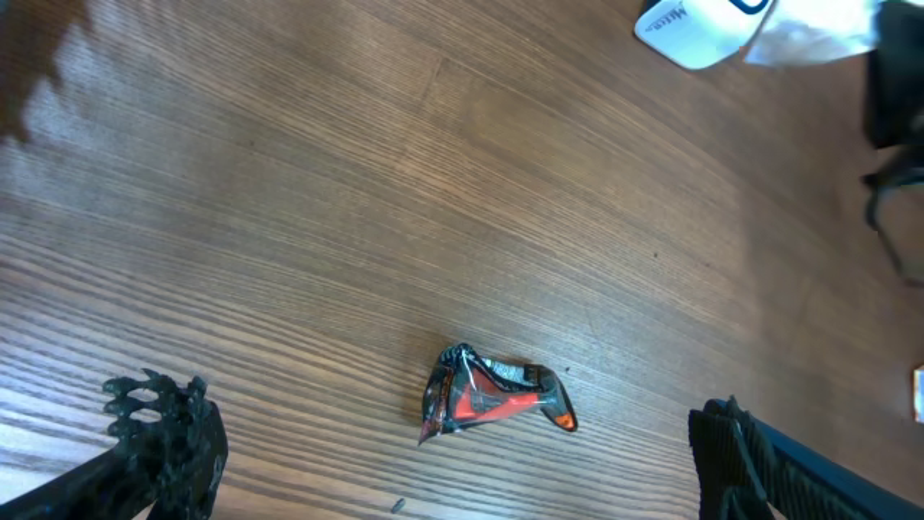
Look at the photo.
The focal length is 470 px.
[request] Give the vertical distance between the gripper's pointing direction and the white packet in the hand-mounted camera view. In centimetres, please. No need to be exact. Count down as positive.
[reply] -7
[request] Please report the distance between the fingertips and the wrapper. In centimetres, please. No need to be exact.
[reply] 26
[request] If the gripper moves 10 centimeters in the direction it points, is it still short of the white packet, or not? True or false?
[reply] true
[request] teleop check: sideways distance from claw to the white packet in centimetres? No need to be exact. Positive means left.
[reply] -25
